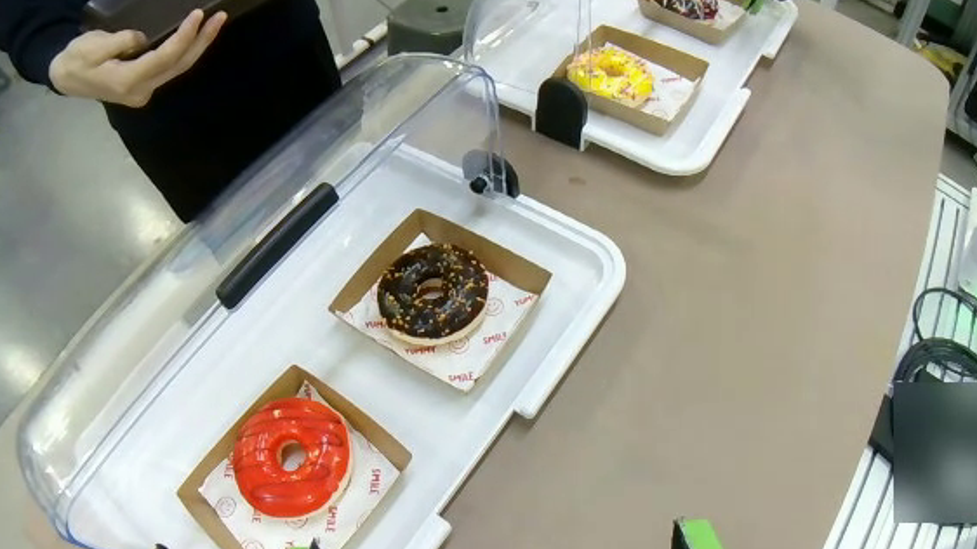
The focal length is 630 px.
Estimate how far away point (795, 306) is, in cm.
53.1
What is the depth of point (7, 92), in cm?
238.7
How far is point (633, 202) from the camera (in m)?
0.592
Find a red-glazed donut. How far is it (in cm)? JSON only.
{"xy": [282, 492], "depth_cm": 43.8}
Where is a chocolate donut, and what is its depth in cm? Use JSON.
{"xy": [433, 294], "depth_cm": 51.6}
